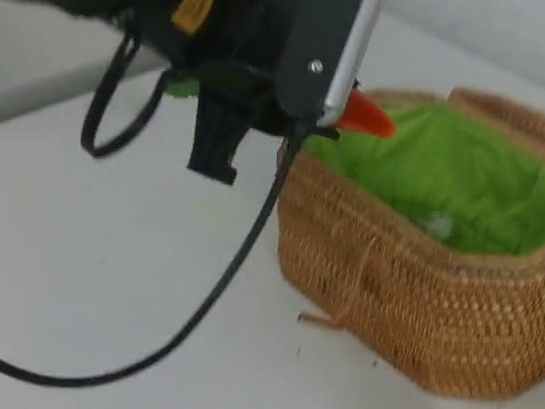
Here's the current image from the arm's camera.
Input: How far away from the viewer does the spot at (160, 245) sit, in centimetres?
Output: Close to 85.0 centimetres.
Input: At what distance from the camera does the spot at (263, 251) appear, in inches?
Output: I'd say 32.9 inches.
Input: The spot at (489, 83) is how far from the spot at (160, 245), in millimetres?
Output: It's about 454 millimetres.
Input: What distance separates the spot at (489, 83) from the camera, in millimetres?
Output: Its depth is about 1070 millimetres.
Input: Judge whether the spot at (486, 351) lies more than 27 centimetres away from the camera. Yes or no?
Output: yes
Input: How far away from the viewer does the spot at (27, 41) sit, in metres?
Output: Maybe 1.152 metres.
